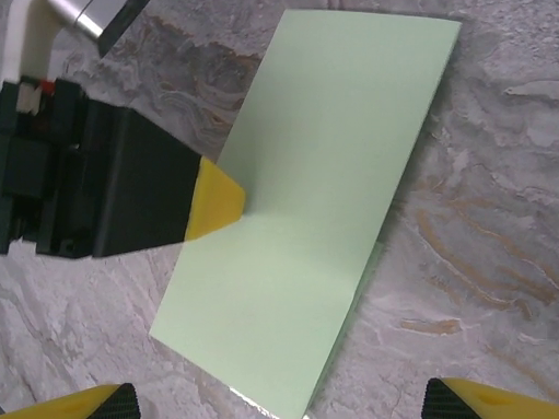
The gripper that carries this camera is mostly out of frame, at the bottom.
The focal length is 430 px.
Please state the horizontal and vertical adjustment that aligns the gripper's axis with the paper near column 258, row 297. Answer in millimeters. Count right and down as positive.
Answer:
[-10, 53]
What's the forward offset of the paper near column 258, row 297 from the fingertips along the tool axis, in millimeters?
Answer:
124
